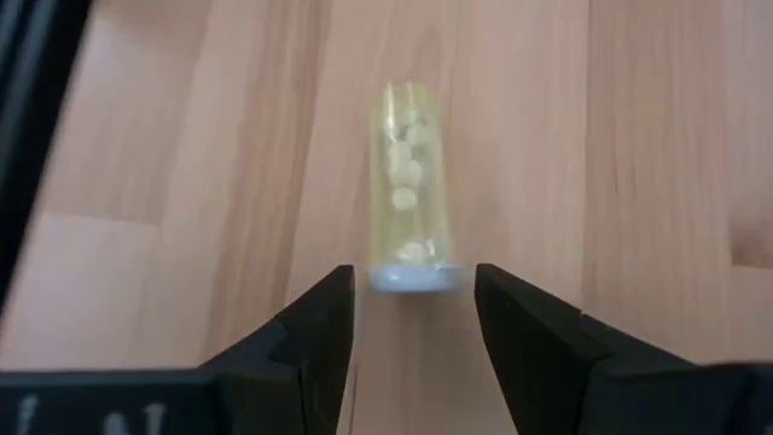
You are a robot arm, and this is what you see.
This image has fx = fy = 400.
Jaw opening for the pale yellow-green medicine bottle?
2.5 cm
